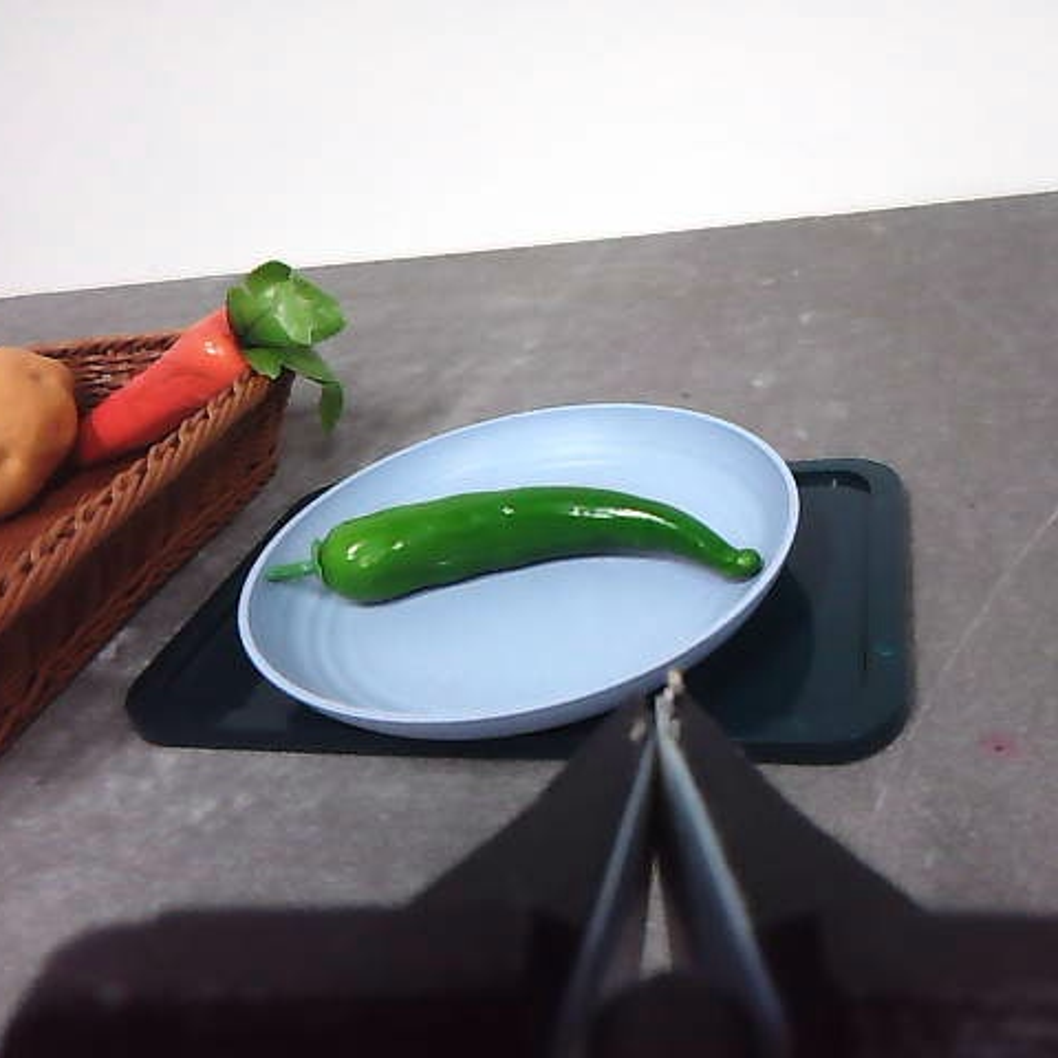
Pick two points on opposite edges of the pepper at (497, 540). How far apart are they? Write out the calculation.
Real size ≈ 14.5 cm
Edges: (312, 552), (708, 528)
Size in pixels = √((708 - 312)² + (552 - 528)²) = 397 px
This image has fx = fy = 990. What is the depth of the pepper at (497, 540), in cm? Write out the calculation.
Distance from the camera = focal length · real size / size in pixels = 990 · 14.5 / 397 = 36.2 cm
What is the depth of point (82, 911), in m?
0.28
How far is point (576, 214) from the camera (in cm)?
75.0
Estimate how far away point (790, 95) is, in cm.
67.6
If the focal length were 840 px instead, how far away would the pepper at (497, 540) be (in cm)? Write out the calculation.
Distance from the camera = focal length · real size / size in pixels = 840 · 14.5 / 397 = 30.7 cm
